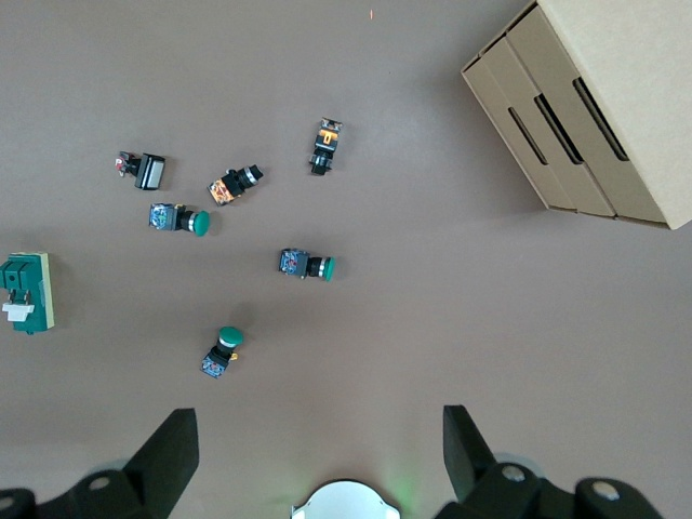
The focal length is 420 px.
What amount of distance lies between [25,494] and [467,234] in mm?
604

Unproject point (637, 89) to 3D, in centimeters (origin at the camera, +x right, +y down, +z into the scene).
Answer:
(25.0, -14.9, 35.8)

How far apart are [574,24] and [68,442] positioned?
917 millimetres

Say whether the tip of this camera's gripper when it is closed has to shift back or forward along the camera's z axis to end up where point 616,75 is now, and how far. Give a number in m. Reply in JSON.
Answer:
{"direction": "forward", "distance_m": 0.192}

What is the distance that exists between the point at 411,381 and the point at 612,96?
0.487 meters

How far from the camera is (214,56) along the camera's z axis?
586 mm

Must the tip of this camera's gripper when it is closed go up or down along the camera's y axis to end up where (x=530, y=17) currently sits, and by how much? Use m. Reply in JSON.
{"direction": "up", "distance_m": 0.277}

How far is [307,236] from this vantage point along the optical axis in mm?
638

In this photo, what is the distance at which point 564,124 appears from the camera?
43.2cm

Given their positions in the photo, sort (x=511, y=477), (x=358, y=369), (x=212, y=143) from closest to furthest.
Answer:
(x=511, y=477) < (x=212, y=143) < (x=358, y=369)

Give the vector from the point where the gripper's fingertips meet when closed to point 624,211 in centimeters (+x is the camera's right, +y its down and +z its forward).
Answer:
(30.0, -11.2, 27.1)

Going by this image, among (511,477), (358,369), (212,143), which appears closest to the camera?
(511,477)

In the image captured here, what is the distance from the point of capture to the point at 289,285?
2.143ft

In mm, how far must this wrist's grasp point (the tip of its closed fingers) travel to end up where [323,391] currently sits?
549

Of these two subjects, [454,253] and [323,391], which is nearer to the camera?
[454,253]

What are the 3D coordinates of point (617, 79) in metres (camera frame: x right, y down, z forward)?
(0.232, -0.157, 0.357)

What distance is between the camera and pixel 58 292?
2.153ft

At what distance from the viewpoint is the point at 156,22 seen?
0.578 metres

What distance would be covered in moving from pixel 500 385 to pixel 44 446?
77.9 centimetres

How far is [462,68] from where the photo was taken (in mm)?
578

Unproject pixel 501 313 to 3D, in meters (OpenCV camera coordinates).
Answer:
(0.242, 0.082, 0.661)

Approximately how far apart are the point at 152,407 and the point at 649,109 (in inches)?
30.54

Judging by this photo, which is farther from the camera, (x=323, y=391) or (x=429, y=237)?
(x=323, y=391)

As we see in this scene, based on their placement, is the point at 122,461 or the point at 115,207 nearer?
the point at 115,207

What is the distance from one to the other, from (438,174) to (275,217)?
0.252 metres

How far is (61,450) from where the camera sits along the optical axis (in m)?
0.713

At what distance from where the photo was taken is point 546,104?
0.438 metres
